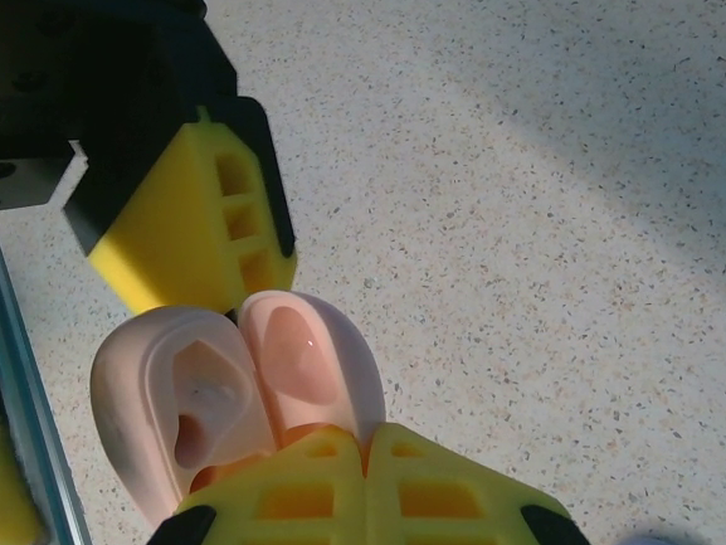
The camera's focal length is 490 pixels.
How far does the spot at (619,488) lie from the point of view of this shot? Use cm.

About 25.3 cm

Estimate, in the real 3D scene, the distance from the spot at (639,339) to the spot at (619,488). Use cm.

About 7.9 cm

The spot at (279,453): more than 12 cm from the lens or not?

No

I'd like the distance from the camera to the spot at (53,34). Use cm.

About 9.4 cm

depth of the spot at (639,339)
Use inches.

About 10.6 in

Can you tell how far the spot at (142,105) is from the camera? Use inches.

About 4.3 in

